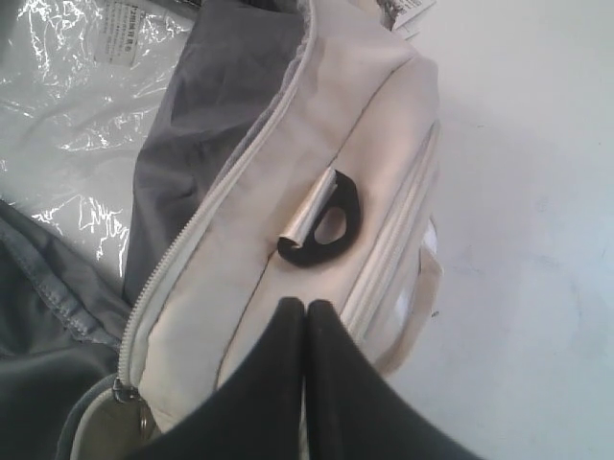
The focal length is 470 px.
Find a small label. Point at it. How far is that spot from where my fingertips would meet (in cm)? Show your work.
Where the fingertips would meet: pixel (304, 335), depth ≈ 12.0 cm
Small label: pixel (116, 47), depth ≈ 36.5 cm
Forward = object depth - fingertip depth = 36.5 - 12.0 = 24.5 cm
Right of the fingertips ≈ -14.5 cm
Down from the fingertips ≈ -15.7 cm
Straight-line distance = sqrt(forward^2 + right^2 + down^2) = sqrt(24.5^2 + (-14.5)^2 + (-15.7)^2) = 32.5 cm
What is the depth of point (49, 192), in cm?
32.3
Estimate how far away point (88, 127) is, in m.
0.35
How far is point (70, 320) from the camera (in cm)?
26.0
